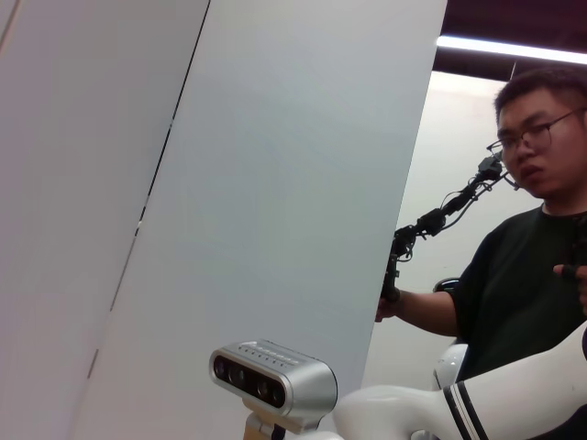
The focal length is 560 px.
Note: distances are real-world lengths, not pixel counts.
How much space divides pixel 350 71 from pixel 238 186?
26.7 cm

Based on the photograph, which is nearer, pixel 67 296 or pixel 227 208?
pixel 67 296

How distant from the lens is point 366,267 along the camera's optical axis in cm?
86.7

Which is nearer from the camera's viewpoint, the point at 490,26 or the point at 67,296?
the point at 67,296

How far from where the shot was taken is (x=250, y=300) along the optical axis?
0.869 metres

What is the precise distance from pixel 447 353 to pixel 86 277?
157.7cm

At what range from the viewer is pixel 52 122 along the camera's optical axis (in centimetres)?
63.0

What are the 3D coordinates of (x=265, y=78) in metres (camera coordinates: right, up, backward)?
(-0.036, 0.241, -0.937)

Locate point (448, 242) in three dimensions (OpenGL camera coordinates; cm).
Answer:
(80.8, -10.3, -281.4)

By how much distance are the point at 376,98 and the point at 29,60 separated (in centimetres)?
53.6

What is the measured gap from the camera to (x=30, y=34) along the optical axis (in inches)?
22.21

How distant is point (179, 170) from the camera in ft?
3.002

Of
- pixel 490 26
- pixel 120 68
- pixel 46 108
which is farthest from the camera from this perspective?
pixel 490 26

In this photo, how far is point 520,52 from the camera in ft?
12.985

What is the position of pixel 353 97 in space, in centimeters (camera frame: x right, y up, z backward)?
(10.9, 20.5, -92.1)

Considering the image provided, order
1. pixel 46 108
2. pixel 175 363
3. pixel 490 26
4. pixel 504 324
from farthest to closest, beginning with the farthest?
pixel 490 26
pixel 504 324
pixel 175 363
pixel 46 108

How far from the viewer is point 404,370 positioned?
8.134 ft

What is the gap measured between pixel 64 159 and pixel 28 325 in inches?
8.11

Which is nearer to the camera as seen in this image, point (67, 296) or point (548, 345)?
point (67, 296)

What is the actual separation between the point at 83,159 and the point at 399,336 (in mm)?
2080

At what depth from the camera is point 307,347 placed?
847 millimetres

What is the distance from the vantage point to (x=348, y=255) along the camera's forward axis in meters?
0.873

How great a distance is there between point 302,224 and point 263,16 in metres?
0.368
